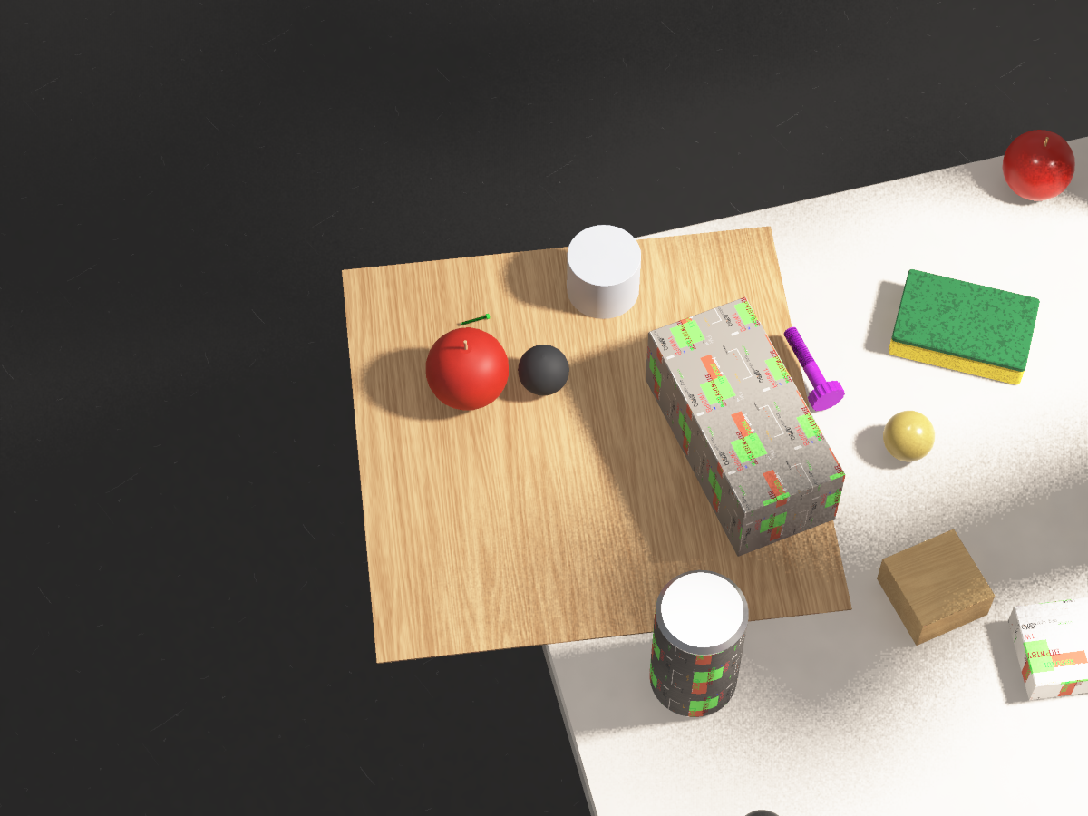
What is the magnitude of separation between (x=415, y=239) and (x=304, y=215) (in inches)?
6.31

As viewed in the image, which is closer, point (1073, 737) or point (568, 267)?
point (1073, 737)

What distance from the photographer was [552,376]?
173.1cm

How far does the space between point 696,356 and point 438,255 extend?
51.07 inches

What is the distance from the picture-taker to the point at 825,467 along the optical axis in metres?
1.642

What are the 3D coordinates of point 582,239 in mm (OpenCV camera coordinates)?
(32, -138, 1779)

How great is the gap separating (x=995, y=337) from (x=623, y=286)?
30.4 cm

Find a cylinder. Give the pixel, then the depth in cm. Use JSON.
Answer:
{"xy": [603, 271], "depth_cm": 176.3}

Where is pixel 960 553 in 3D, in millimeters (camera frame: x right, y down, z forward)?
(317, 111, 1650)

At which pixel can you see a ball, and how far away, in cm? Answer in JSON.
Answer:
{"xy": [908, 435], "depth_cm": 169.9}

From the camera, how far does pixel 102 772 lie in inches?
101.49

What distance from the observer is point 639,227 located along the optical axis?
297.4 centimetres

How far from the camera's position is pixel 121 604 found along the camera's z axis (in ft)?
8.822

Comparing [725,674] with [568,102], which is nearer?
[725,674]

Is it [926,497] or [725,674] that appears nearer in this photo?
[725,674]

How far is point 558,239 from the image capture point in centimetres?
296.4

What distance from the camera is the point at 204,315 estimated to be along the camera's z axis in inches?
114.33

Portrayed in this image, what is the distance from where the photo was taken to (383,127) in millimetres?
3063

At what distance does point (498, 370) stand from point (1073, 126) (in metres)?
1.594
